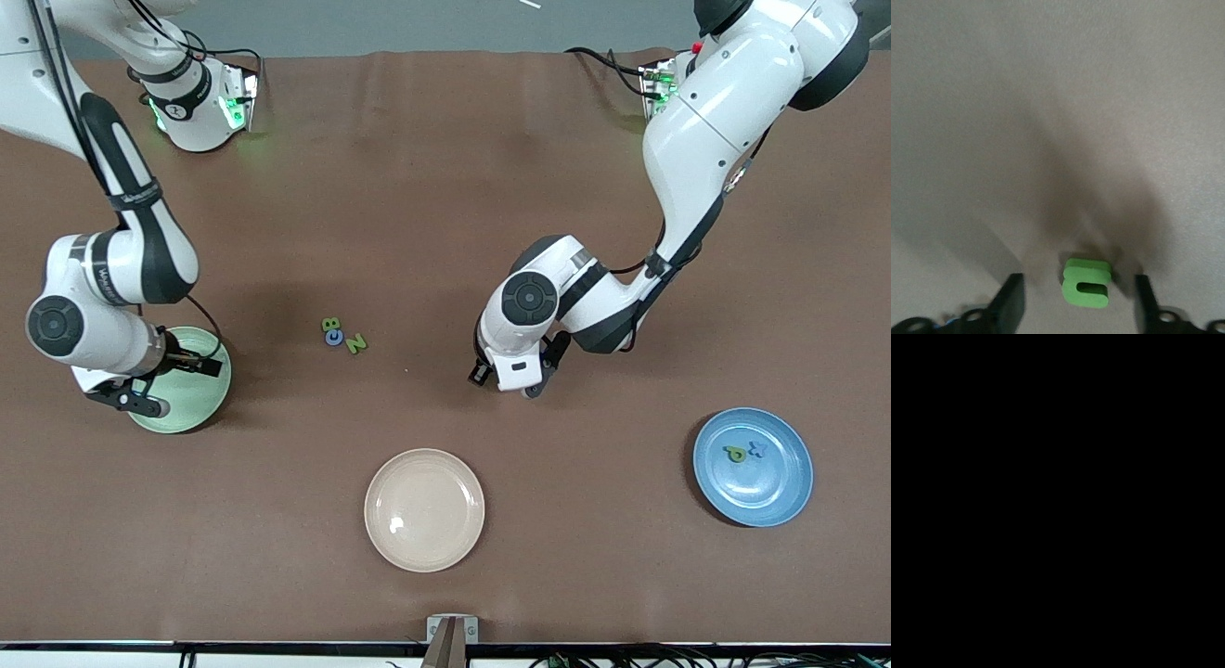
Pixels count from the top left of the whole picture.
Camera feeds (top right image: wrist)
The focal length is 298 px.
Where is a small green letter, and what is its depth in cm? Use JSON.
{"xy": [1086, 280], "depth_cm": 14.8}
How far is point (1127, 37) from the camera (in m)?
0.12
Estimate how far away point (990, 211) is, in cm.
14.6
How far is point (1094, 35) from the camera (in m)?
0.12
